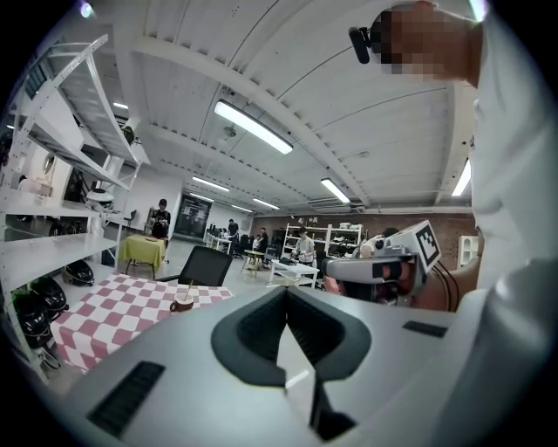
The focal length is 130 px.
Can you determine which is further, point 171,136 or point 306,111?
point 171,136

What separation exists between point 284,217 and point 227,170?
8.788 feet

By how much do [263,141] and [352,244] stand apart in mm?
3392

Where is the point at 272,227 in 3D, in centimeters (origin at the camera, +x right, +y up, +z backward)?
(-33.9, -17.7, -517.9)

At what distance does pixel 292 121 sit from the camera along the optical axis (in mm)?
1533

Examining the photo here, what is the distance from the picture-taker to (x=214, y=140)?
7.597ft

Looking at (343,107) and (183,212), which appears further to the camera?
(183,212)

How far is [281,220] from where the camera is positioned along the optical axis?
5.125 meters

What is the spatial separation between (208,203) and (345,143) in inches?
202.16

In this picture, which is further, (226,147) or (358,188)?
(358,188)

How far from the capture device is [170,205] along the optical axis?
4406 mm

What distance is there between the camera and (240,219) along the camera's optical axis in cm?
535.8

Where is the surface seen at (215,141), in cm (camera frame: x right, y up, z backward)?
(-138.7, 172.7, -237.6)

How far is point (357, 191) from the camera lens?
3010 millimetres

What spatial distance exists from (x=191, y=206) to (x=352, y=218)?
20.431 ft

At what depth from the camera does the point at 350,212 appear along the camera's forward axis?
409.3 centimetres

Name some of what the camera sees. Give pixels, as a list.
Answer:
- spoon handle (187, 291)

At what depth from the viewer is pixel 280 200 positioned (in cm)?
497.5
